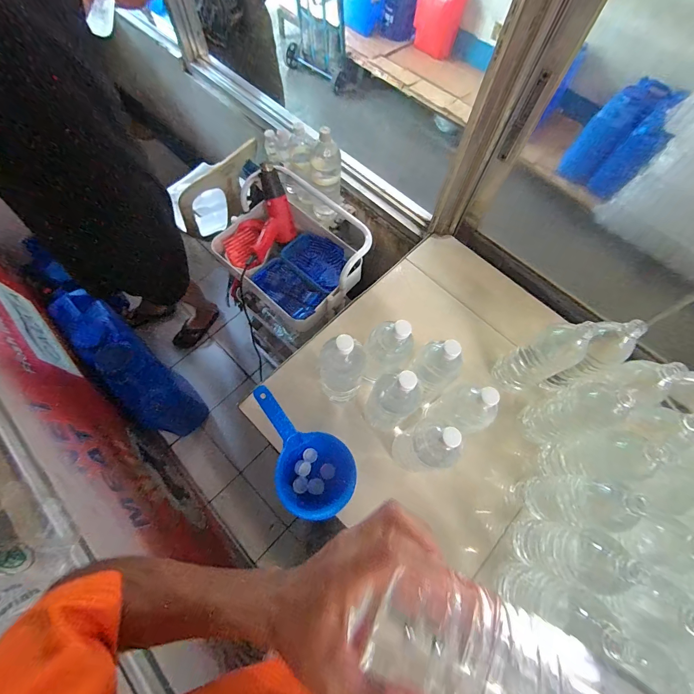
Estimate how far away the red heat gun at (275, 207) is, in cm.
102.0
